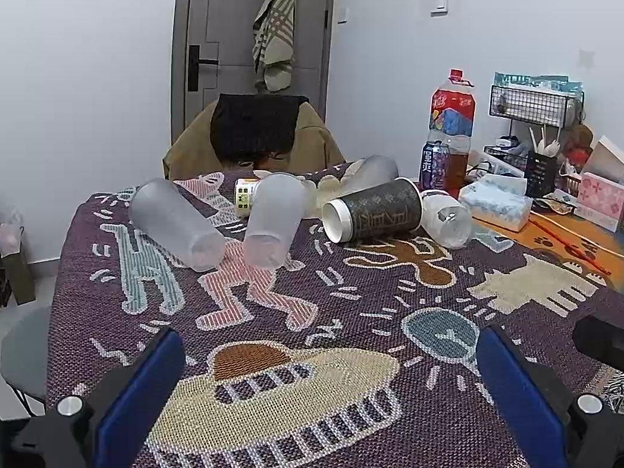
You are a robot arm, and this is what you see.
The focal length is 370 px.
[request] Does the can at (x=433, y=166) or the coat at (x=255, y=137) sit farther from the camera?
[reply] the coat
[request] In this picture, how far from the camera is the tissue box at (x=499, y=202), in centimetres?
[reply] 66.2 centimetres
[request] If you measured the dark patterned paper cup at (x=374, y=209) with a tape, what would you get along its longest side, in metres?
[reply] 0.152 metres
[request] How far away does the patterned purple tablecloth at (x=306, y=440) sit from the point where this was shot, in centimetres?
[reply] 23.2 centimetres
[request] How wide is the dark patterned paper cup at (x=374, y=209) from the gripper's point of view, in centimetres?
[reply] 7.6 centimetres
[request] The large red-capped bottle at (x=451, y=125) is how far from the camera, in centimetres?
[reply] 83.4 centimetres
